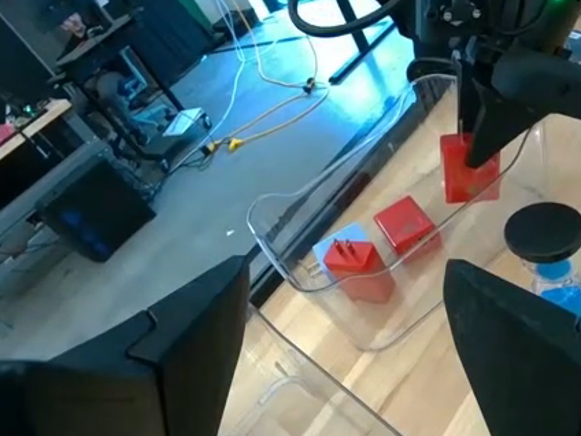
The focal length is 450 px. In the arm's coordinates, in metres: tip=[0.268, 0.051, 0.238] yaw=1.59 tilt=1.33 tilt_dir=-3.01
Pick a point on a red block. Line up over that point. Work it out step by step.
Red block: pixel (352, 258)
Where the gripper would land: below the picture
Error right in the picture ~ -0.052 m
Error up in the picture ~ 0.221 m
Picture right, in the arm's axes = (cos(yaw), sin(yaw)) = (cos(1.59), sin(1.59)) = (-0.019, 1.000)
Picture up, in the arm's axes = (-sin(yaw), cos(yaw)) = (-1.000, -0.019)
Move = error right * picture right + error up * picture up = -0.052 * (-0.019, 1.000) + 0.221 * (-1.000, -0.019) = (-0.220, -0.056) m
New position = tip + move = (0.268, 0.051) + (-0.220, -0.056) = (0.048, -0.005) m
Length of the move = sqrt((-0.220)**2 + (-0.056)**2) = 0.227 m
Lined up to begin with (within 0.02 m)? 0.227 >= 0.02, so no
